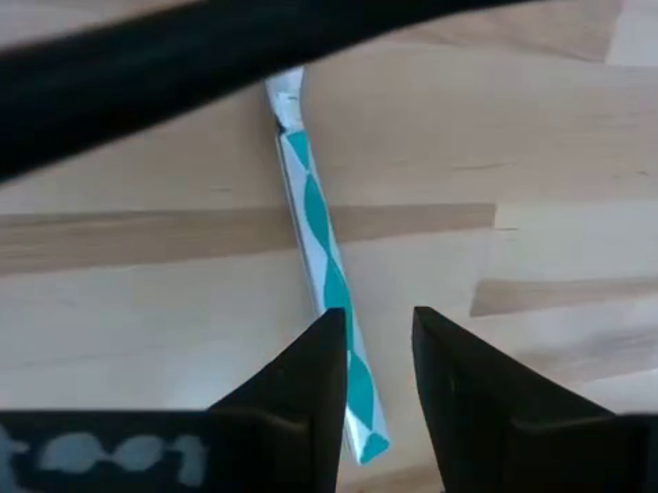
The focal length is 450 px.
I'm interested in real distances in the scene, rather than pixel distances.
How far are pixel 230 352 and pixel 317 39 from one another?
9.1 centimetres

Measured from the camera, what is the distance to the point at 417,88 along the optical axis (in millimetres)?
117

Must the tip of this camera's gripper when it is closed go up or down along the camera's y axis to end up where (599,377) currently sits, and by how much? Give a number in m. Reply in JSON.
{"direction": "down", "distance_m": 0.041}

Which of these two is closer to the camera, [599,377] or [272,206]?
[272,206]

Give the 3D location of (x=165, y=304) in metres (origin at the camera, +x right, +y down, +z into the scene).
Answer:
(-0.045, 0.016, 0.123)

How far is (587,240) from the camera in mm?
160

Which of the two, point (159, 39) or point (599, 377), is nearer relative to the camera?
point (159, 39)

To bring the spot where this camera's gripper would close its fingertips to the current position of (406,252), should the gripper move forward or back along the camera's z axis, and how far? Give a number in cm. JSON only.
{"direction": "forward", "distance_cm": 3.0}

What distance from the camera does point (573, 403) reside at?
0.197 feet

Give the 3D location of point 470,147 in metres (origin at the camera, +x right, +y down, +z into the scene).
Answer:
(0.042, -0.029, 0.129)

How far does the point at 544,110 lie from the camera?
131 millimetres

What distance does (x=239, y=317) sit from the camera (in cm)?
13.2

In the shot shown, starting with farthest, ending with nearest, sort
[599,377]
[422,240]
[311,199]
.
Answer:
1. [599,377]
2. [422,240]
3. [311,199]

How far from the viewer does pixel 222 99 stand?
10.5cm

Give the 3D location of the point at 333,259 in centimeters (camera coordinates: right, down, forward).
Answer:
(0.2, 0.4, 12.8)

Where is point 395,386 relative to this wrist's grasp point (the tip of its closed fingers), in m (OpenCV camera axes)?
(0.011, 0.032, 0.055)

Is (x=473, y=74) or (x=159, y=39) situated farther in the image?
(x=473, y=74)

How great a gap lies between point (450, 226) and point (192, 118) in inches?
3.22

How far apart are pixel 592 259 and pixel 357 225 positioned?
0.10m

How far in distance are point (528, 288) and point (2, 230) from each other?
161 millimetres

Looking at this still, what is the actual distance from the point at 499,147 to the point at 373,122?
42 millimetres

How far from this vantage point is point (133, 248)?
0.11 m

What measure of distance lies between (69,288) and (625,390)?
0.24 meters

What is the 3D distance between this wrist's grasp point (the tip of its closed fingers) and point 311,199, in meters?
0.04

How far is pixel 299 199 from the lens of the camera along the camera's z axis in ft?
0.38

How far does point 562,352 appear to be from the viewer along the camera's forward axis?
185mm

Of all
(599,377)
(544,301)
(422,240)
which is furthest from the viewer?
(599,377)
